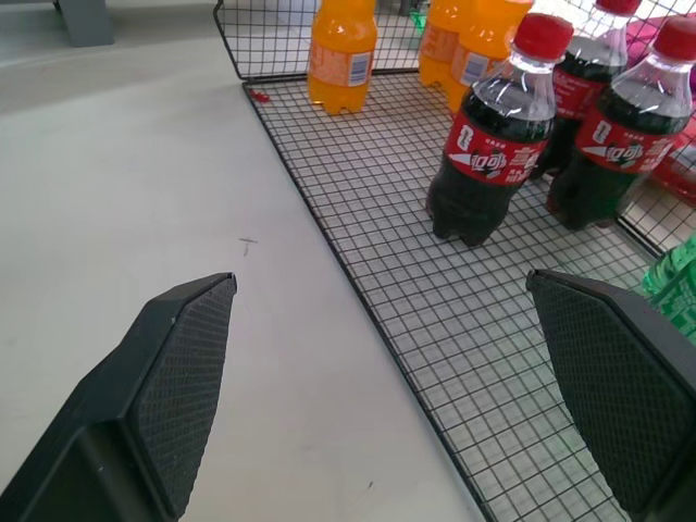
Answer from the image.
### I'd like the distance from the camera to the spot at column 456, row 335. (Unit: millimetres)
277 millimetres

### what is distance between the spot at column 456, row 335 and the spot at column 327, row 375
(Unit: millimetres)
89 millimetres

### what is distance of the spot at column 334, row 17 to the camera
(Unit: millimetres)
364 millimetres

### Which one is deeper in the image, the spot at column 485, row 294 or the spot at column 516, row 91?
the spot at column 485, row 294

### Please report the distance between the lens and the spot at column 600, row 384. (Unit: millimetres)
74 millimetres

### Tell me how far it is between the spot at column 227, row 301 and the spot at column 485, row 294. (Unit: millimetres)
243 millimetres

### The spot at column 227, row 301 nearer to the lens than the spot at column 327, row 375?
yes

### Can you measure the spot at column 600, row 384 to the spot at column 334, row 17 (millimetres)?
373 millimetres

